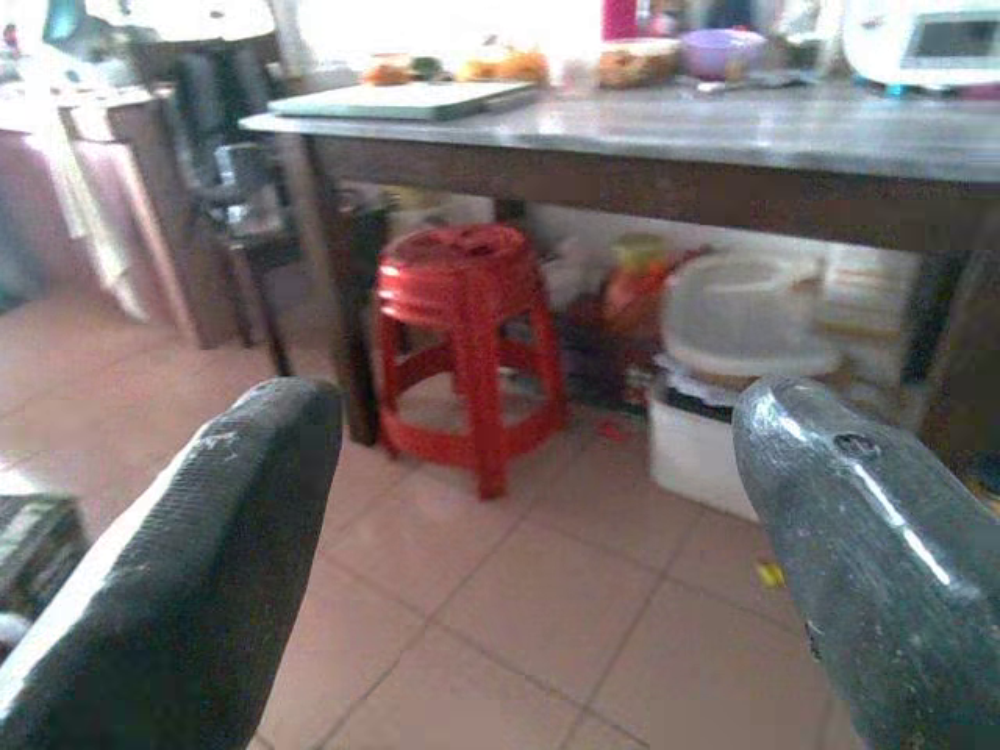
1. Ignore everything else; how wide is the red stool?
348 mm
2. Please report the distance between the lens and the bowl at column 716, row 53.
1058 mm
3. How far does the red stool lie from the point of view of this shot?
1057 mm
